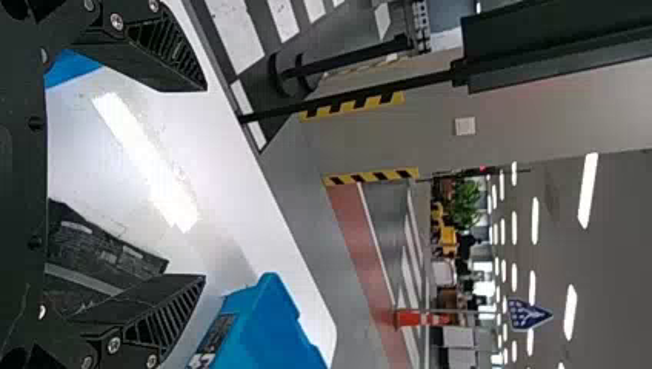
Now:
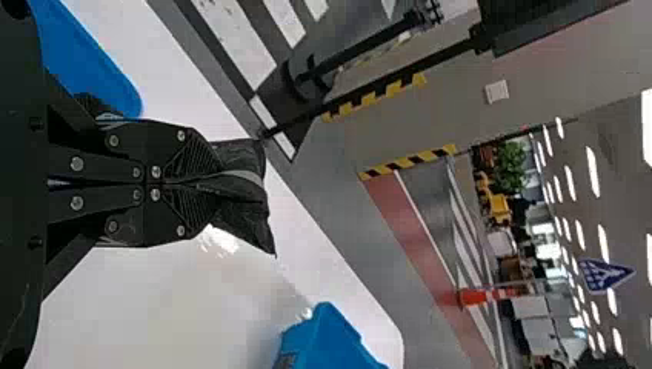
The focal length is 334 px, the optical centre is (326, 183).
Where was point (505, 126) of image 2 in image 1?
[466, 162]
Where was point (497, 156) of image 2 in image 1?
[455, 190]
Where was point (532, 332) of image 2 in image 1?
[456, 362]
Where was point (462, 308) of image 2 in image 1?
[396, 328]
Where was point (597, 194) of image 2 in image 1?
[534, 241]
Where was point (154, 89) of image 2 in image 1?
hidden
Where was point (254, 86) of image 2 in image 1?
[238, 71]
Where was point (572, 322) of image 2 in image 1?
[493, 358]
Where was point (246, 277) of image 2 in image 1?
[202, 234]
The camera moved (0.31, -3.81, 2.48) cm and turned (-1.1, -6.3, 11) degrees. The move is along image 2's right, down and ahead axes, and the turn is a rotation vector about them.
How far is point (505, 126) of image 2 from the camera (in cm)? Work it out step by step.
Same point in image 1: (466, 162)
Lens distortion: small
With the camera's turn undone = (466, 162) rotated by (1.1, 6.3, -11) degrees = (504, 123)
Disparity in y = 123 - 126 = -3 px, too small to triangulate
Estimated depth ≈ 225.0 cm
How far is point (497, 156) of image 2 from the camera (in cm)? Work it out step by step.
Same point in image 1: (455, 190)
Lens distortion: small
With the camera's turn undone = (455, 190) rotated by (1.1, 6.3, -11) degrees = (497, 154)
Disparity in y = 154 - 156 = -2 px, too small to triangulate
Estimated depth ≈ 872.3 cm
